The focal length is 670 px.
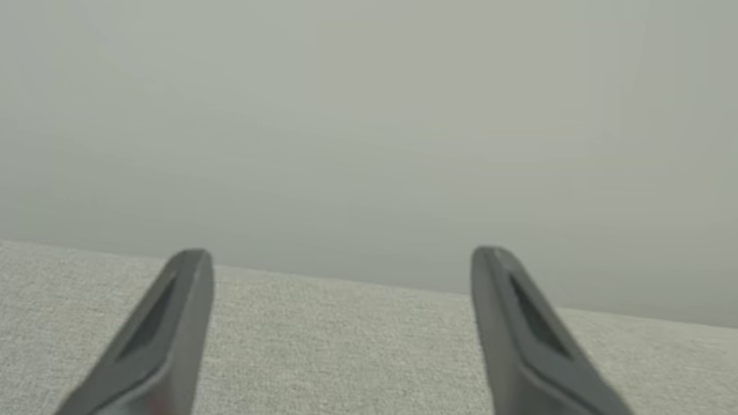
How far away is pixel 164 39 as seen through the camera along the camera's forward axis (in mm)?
621

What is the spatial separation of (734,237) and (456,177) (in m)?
0.324

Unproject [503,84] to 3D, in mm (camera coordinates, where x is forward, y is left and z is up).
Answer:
(662, -131, 121)

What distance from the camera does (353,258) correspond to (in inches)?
28.74

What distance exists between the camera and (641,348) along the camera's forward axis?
0.488 meters

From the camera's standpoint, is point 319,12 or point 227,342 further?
point 319,12

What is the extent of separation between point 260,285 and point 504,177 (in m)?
0.339

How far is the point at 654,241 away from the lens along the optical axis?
2.458 ft

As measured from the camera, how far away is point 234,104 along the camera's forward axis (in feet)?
2.138

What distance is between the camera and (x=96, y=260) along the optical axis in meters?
0.448

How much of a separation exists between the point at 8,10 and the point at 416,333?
48.8 centimetres

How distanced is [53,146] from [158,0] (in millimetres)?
191

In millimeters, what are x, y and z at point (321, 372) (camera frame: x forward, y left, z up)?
(366, 27, -92)

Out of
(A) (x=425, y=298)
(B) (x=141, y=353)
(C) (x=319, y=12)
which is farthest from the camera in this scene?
(C) (x=319, y=12)

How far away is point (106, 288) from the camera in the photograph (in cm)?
40.7

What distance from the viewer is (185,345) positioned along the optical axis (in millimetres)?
85

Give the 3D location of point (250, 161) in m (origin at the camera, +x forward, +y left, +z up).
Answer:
(0.678, 0.122, 0.049)

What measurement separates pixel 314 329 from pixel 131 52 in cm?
36.7

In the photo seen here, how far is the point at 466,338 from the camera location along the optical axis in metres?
0.440

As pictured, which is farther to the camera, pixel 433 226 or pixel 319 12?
pixel 433 226

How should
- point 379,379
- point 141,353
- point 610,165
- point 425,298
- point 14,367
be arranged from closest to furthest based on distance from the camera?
point 141,353, point 14,367, point 379,379, point 425,298, point 610,165

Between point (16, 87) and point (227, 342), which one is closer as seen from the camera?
point (227, 342)

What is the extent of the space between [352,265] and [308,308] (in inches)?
11.70
